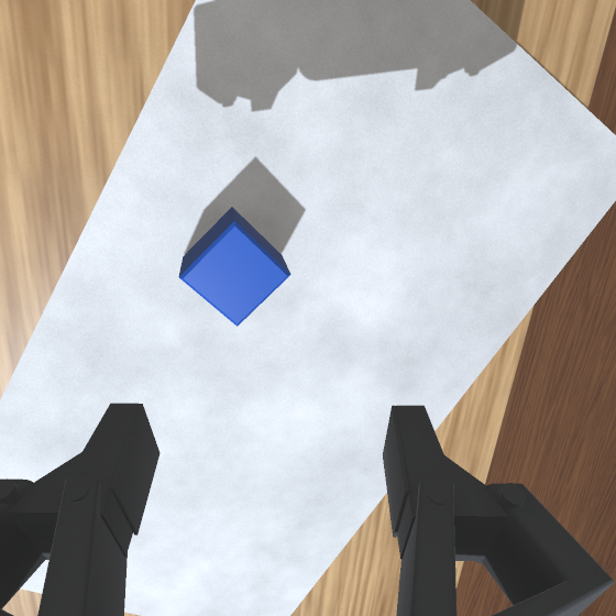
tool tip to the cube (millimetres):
100
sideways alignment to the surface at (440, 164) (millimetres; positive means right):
+76
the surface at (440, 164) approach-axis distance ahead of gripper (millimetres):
158
